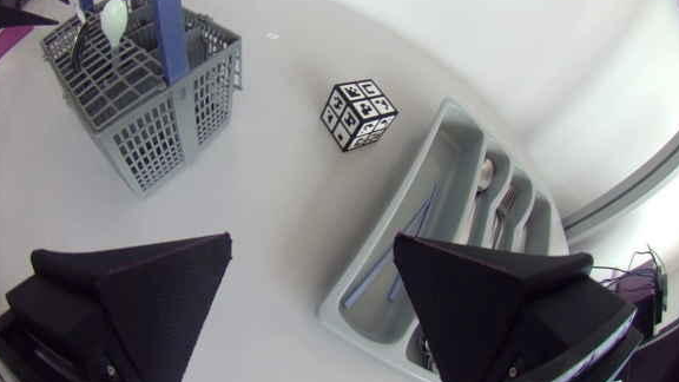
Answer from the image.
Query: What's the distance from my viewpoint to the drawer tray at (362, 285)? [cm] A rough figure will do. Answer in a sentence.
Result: Looking through the camera, the drawer tray at (362, 285) is about 26 cm away.
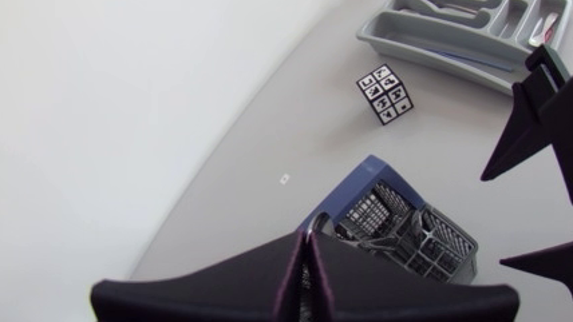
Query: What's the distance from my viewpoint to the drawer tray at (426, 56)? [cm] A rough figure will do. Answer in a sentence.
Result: Looking through the camera, the drawer tray at (426, 56) is about 43 cm away.
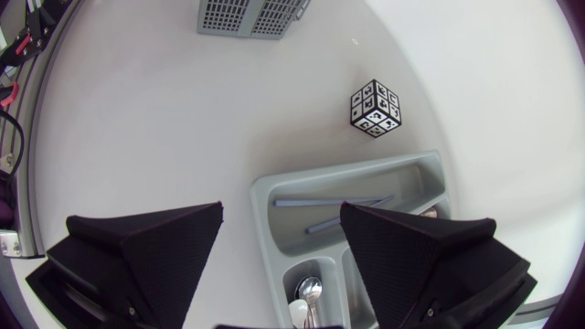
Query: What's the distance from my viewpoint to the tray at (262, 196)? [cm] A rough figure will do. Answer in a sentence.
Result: Looking through the camera, the tray at (262, 196) is about 19 cm away.
